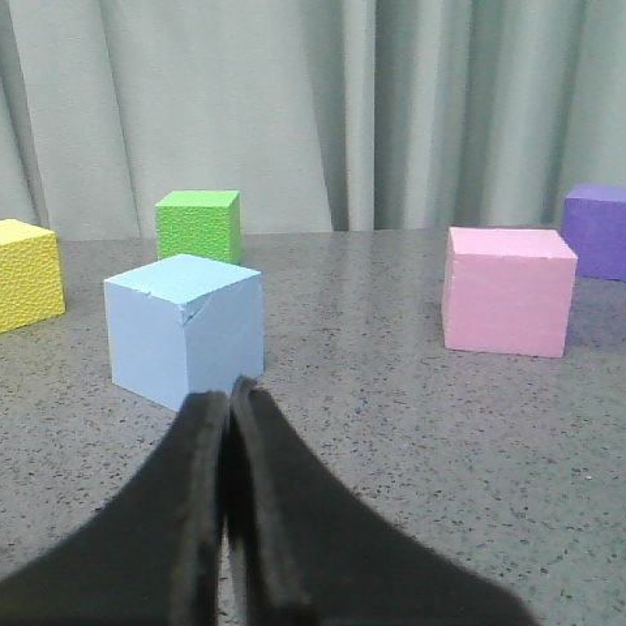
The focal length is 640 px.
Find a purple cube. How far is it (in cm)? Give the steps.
Position in the image: (604, 214)
Endpoints: (601, 185), (601, 277)
Apparent size = 277 - 185 = 92 px
True size ~ 7.2 cm
Depth = focal length * true size / apparent size = 640 * 7.2 / 92 = 50.1 cm
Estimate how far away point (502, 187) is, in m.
0.648
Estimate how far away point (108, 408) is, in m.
0.326
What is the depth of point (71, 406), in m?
0.330
